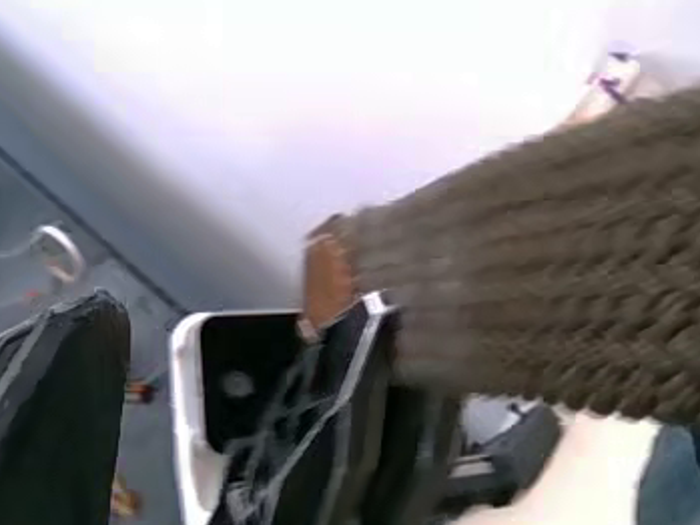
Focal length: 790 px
The range from the camera to pixel <189, 359> is 0.217 meters.
From where the picture was taken, pixel <544, 265> is about 0.076 meters away.
As for pixel <207, 509> and pixel <163, 9>, the farther away is pixel <163, 9>.
